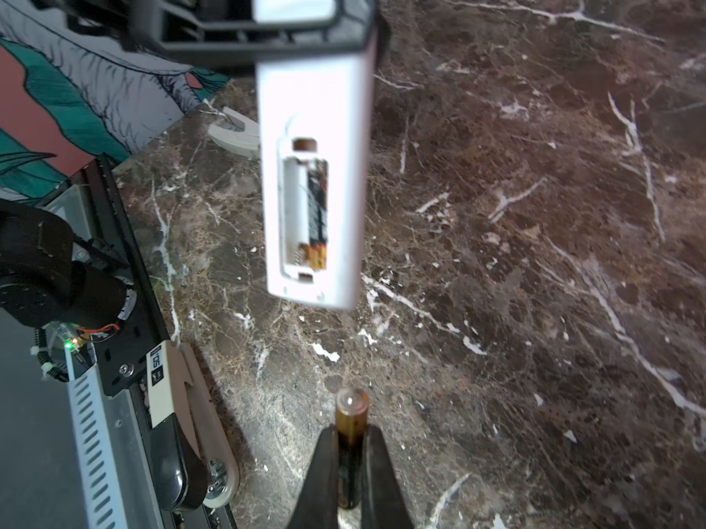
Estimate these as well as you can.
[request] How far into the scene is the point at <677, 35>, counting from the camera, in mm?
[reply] 340 millimetres.
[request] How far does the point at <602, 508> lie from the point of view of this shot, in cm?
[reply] 19.8 centimetres.
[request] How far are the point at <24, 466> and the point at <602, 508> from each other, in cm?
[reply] 53.9 centimetres.
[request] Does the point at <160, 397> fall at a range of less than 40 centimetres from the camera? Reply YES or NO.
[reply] YES.
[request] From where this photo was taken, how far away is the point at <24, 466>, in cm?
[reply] 30.7 centimetres.
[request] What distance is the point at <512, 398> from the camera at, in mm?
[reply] 236 millimetres.
